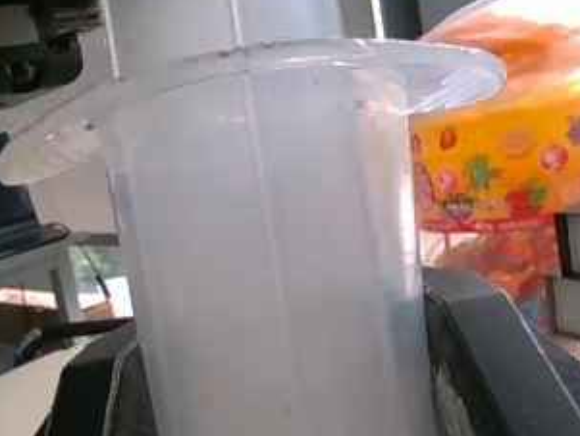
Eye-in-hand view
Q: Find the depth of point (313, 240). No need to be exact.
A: 8 centimeters
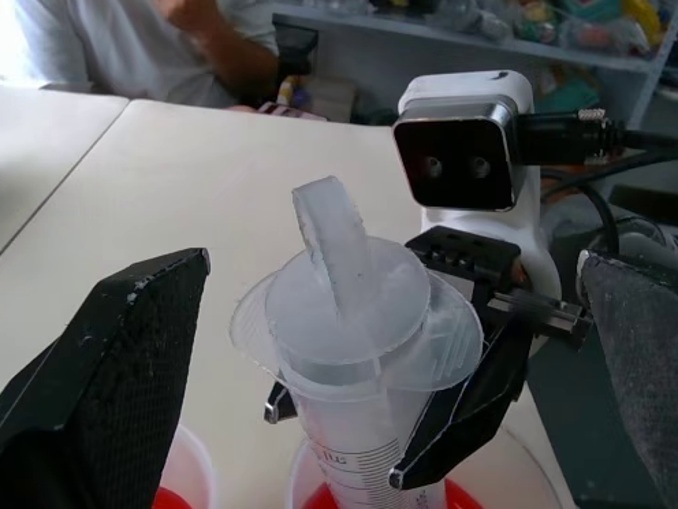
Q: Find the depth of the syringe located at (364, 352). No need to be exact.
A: 12 centimeters
